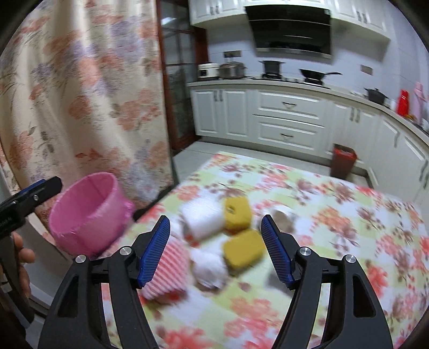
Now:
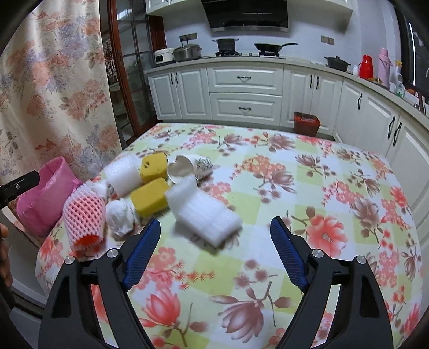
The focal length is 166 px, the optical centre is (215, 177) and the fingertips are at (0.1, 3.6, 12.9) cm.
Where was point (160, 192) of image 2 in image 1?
[257, 247]
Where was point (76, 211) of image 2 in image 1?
[167, 262]
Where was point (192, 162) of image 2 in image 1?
[288, 218]
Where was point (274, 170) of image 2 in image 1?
[342, 224]
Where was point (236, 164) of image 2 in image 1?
[312, 216]
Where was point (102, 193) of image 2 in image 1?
[180, 236]
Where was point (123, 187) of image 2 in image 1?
[205, 232]
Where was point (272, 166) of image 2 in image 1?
[341, 219]
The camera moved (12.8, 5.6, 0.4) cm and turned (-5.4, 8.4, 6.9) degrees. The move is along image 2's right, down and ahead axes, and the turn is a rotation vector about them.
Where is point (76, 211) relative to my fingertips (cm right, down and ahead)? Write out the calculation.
In image 1: (167, 262)
Lens distortion: too large to triangulate
Depth by eye: about 19.5 cm
Right of the camera: about -22.7 cm
Down from the camera: about 5.5 cm
From the fingertips = (right, down, depth) - fingertips = (-22.7, 5.5, 19.5) - (0.1, 3.6, 12.9) = (-22.8, 1.9, 6.6) cm
Would the fingertips close on that exact spot? no
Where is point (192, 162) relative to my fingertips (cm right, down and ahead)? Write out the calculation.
In image 1: (288, 218)
Lens distortion: too large to triangulate
Depth by eye: about 26.6 cm
Right of the camera = (x - centre x) * depth / focal length = (192 - 215) * 26.6 / 166 = -3.7 cm
Down from the camera = (y - centre y) * depth / focal length = (162 - 177) * 26.6 / 166 = -2.4 cm
From the fingertips = (right, down, depth) - fingertips = (-3.7, -2.4, 26.6) - (0.1, 3.6, 12.9) = (-3.8, -6.0, 13.7) cm
Would the fingertips close on that exact spot? no
